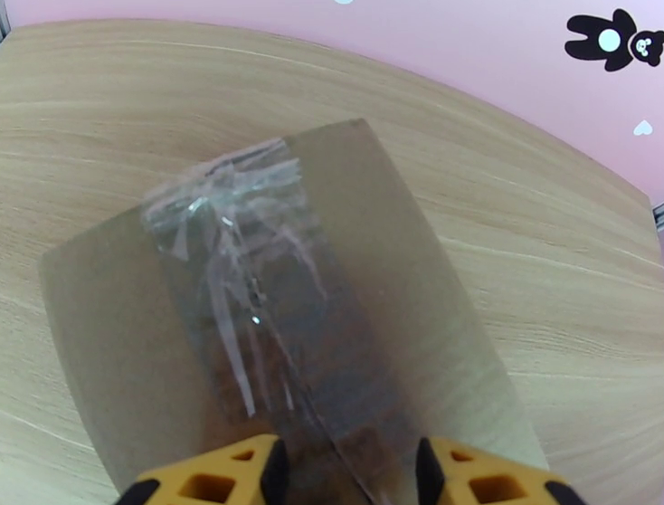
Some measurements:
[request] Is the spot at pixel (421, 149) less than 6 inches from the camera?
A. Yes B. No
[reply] B
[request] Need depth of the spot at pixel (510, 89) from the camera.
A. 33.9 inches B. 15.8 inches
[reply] B
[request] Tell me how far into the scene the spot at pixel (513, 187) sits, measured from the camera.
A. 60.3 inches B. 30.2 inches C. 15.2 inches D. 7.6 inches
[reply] C
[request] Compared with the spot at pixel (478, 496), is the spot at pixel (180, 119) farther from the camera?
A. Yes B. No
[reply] A
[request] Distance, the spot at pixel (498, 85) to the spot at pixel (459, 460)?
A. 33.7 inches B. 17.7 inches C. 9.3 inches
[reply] B
